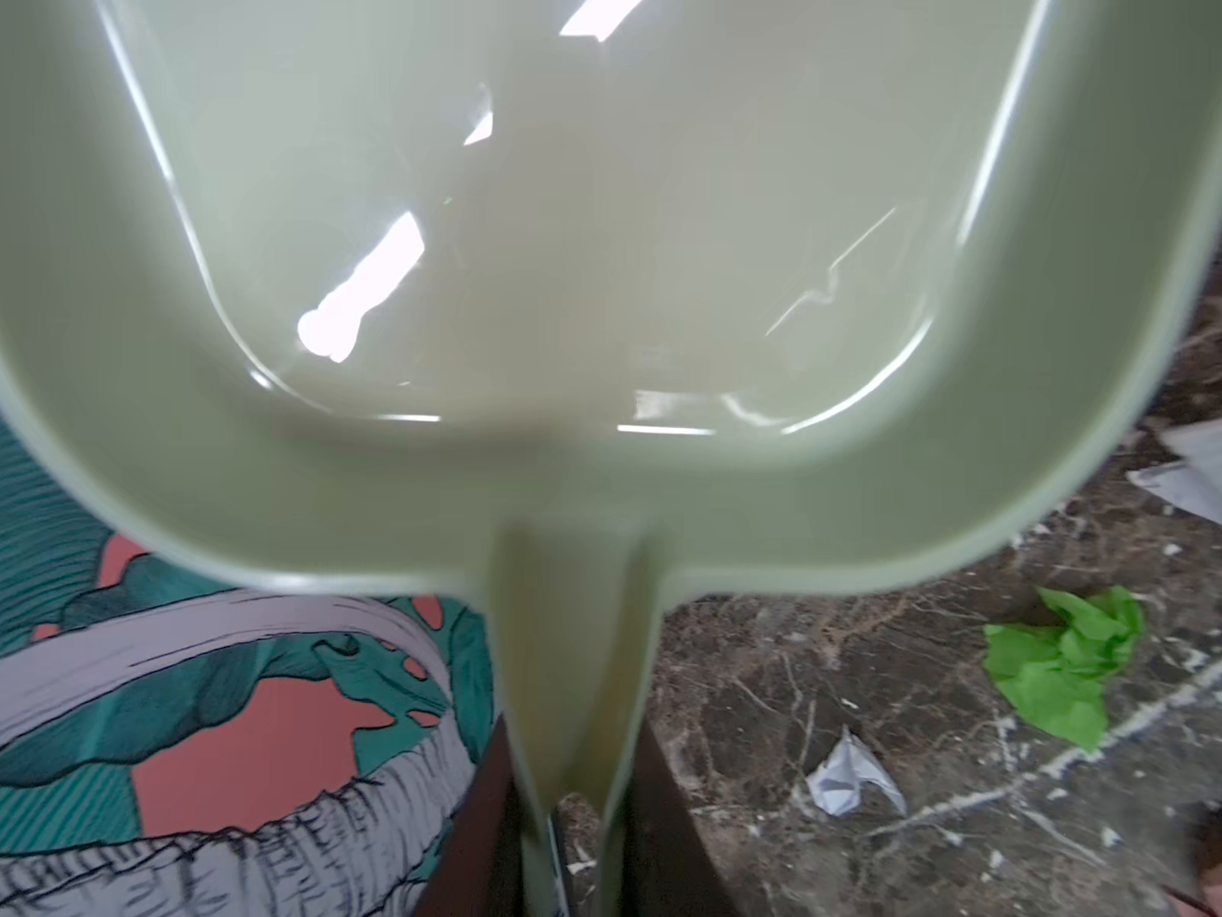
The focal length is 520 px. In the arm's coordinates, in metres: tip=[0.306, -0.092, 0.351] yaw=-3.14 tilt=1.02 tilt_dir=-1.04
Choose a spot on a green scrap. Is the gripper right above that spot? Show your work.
Green scrap: pixel (1047, 666)
Going straight down, the gripper lands at: (891, 675)
Gap right in the picture ~ 0.081 m
Gap up in the picture ~ 0.006 m
Picture right, in the arm's axes = (cos(yaw), sin(yaw)) = (cos(-3.14), sin(-3.14)) = (-1.000, -0.002)
Picture up, in the arm's axes = (-sin(yaw), cos(yaw)) = (0.002, -1.000)
Move = gap right * picture right + gap up * picture up = 0.081 * (-1.000, -0.002) + 0.006 * (0.002, -1.000) = (-0.081, -0.006) m
Goal = tip + move = (0.306, -0.092) + (-0.081, -0.006) = (0.225, -0.098) m
Length of the move = sqrt((-0.081)**2 + (-0.006)**2) = 0.081 m
Lined up (within 0.02 m)? 0.081 >= 0.02, so no
